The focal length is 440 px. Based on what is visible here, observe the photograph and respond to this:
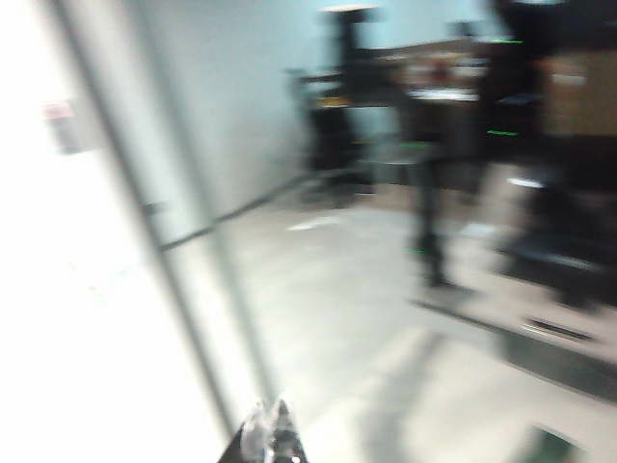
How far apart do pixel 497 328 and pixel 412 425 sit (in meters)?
0.329

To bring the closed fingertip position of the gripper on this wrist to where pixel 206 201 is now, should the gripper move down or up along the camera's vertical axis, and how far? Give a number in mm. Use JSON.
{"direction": "up", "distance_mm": 82}

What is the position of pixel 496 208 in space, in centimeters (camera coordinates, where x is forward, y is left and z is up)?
(141.1, -58.4, 6.8)

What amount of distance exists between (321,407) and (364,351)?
0.187 meters

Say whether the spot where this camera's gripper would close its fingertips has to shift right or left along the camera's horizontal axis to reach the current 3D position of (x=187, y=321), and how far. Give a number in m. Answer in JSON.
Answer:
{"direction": "left", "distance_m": 0.208}

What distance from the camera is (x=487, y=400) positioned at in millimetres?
854

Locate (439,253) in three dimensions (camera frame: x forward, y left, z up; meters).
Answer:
(1.131, -0.323, -0.060)

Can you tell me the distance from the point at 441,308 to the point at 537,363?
253 mm

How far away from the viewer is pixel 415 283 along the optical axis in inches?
49.66

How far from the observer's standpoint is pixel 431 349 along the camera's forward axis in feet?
3.313

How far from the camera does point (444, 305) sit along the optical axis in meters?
1.104

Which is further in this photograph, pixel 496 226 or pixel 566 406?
pixel 496 226

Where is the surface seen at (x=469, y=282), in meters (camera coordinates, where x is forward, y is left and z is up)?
(1.161, -0.412, -0.138)

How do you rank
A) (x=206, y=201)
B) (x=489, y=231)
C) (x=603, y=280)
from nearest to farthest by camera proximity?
(x=206, y=201) → (x=603, y=280) → (x=489, y=231)

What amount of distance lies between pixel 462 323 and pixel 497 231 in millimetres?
402

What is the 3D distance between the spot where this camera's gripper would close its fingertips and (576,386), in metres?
0.944

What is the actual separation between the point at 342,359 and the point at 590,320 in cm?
54.9

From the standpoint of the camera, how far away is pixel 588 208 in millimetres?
1237

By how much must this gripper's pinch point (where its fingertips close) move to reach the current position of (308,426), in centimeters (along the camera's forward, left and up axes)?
(77.6, 0.1, -35.3)

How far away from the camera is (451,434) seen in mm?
801

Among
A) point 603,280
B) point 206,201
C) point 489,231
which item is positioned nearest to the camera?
point 206,201

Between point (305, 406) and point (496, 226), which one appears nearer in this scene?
point (305, 406)

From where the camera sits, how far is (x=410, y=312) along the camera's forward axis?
114.8 cm

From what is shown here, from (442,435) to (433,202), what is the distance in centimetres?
53.2

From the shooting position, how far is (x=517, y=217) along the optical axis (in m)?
1.340

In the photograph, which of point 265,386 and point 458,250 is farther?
point 458,250

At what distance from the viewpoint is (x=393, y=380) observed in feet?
3.098
